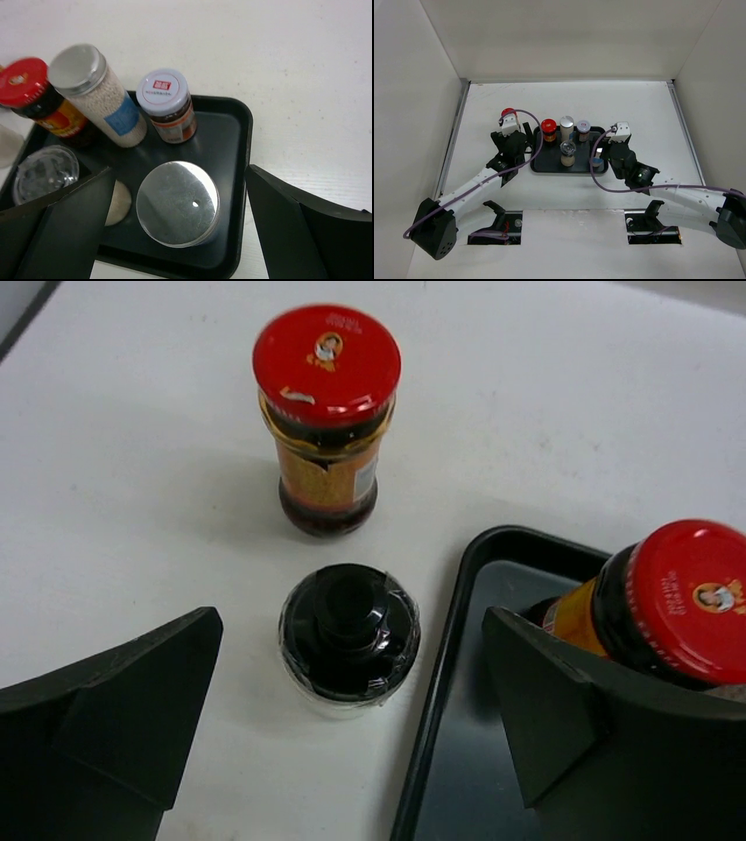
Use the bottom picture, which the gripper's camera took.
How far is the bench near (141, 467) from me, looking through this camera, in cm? 32.4 cm
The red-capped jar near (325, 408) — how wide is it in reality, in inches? 2.4 in
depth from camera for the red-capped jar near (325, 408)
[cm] 19.0 cm
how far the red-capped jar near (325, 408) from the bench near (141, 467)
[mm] 197 mm
